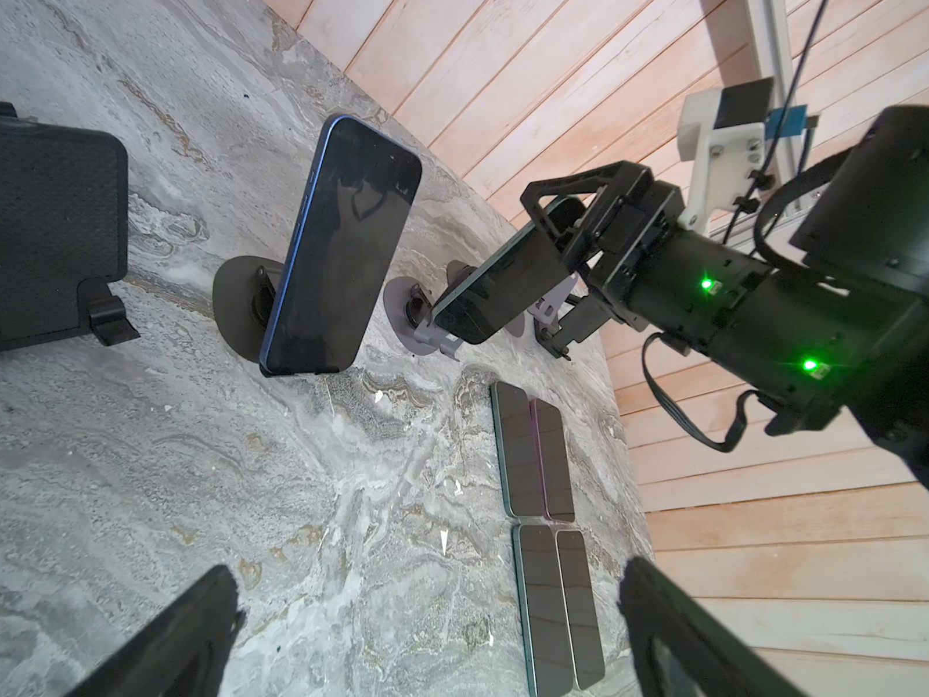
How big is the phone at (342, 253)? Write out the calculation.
True span: about 14.2 cm
Edge pixels: (309, 372), (377, 132)
Apparent span = sqrt((377 - 309)^2 + (372 - 132)^2) = 249 px
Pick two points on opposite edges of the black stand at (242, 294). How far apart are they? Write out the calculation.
True span: about 6.8 cm
Edge pixels: (229, 346), (253, 256)
Apparent span = sqrt((253 - 229)^2 + (346 - 256)^2) = 93 px
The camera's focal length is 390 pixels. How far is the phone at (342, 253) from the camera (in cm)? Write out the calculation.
Distance from the camera = focal length * true span / apparent span = 390 * 14.2 / 249 = 22.2 cm
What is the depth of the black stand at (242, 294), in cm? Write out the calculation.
Distance from the camera = focal length * true span / apparent span = 390 * 6.8 / 93 = 28.5 cm
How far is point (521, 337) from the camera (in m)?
0.56
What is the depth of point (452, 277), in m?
0.47
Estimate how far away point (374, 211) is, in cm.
23.3
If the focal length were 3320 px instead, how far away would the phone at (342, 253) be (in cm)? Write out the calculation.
Distance from the camera = focal length * true span / apparent span = 3320 * 14.2 / 249 = 189.3 cm
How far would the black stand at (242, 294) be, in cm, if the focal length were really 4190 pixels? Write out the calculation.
Distance from the camera = focal length * true span / apparent span = 4190 * 6.8 / 93 = 306.4 cm
